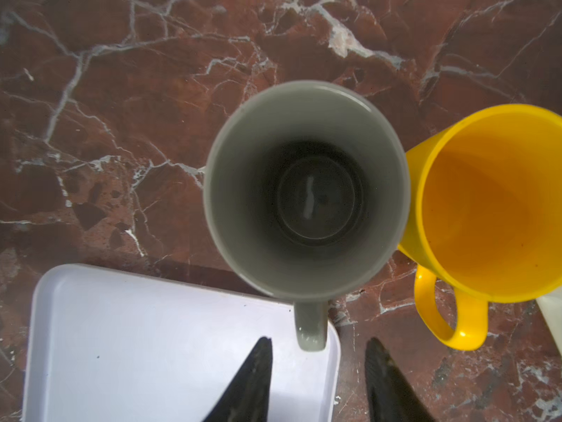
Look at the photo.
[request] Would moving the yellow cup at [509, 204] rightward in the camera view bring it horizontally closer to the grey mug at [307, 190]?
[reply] No.
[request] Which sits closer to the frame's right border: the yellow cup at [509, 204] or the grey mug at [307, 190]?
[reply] The yellow cup.
